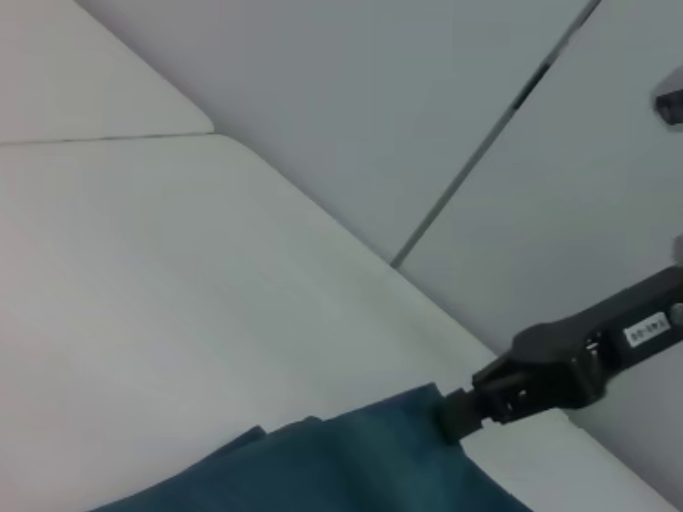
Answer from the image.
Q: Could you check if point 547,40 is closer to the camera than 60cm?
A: no
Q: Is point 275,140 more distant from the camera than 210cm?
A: no
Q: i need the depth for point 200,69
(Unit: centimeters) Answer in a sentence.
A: Along the camera's viewing axis, point 200,69 is 92.0cm out.
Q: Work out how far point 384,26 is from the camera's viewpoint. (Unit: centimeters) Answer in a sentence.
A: Seen from the camera, point 384,26 lies at a depth of 85.3cm.
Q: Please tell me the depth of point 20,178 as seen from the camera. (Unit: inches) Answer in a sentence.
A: The z-distance from the camera to point 20,178 is 24.5in.
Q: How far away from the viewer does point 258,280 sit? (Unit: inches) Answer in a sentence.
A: Along the camera's viewing axis, point 258,280 is 27.5in out.
